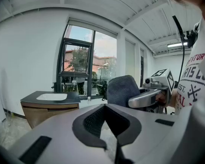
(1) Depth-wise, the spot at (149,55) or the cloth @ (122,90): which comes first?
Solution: The cloth @ (122,90) is the nearer one.
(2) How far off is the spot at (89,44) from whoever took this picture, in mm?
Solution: Around 1352 millimetres.
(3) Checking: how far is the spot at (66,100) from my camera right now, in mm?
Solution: That's 683 millimetres.
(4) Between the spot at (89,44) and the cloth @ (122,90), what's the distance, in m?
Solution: Just about 1.658 metres.
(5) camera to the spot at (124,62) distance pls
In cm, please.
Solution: Roughly 164.9 centimetres.
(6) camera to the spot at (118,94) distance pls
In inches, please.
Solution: I'd say 5.5 inches.
